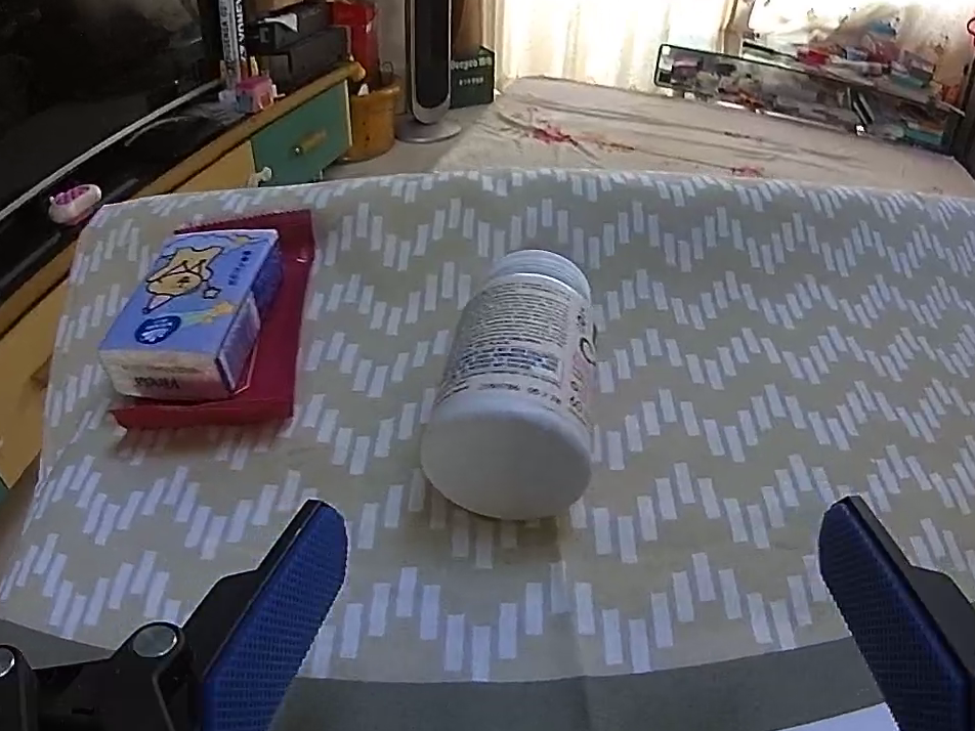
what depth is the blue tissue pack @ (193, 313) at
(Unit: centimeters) 19.2 cm
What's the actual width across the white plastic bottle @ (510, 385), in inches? 1.6 in
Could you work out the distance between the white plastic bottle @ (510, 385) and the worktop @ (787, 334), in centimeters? 14.7 cm
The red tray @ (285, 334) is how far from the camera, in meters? 0.225 m
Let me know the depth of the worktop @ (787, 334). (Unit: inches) 10.2 in
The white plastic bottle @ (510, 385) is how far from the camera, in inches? 6.3 in
